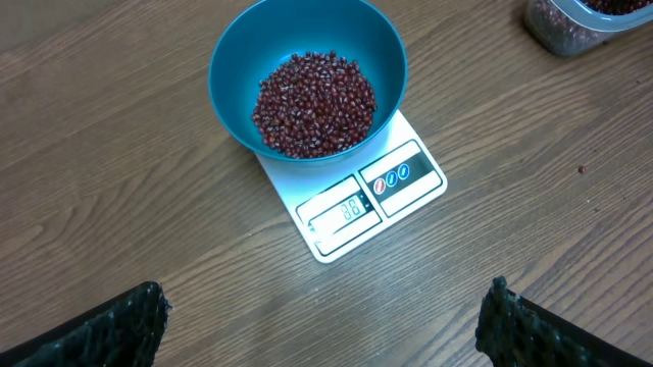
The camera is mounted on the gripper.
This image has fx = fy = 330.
Tell me whether the white scale at (348,198) sits left of the fingers.
Answer: no
Does the TCP fall short of the blue bowl at (282,29) after 0.4 m along its heading?
Answer: no
Still short of the white scale at (348,198) after the jaws advance 0.47 m straight ahead?
Answer: no
Left or right of the claw is the blue bowl at (282,29)?
Answer: left
gripper cam: up or down to line up with the blue bowl at (282,29)?
Answer: up
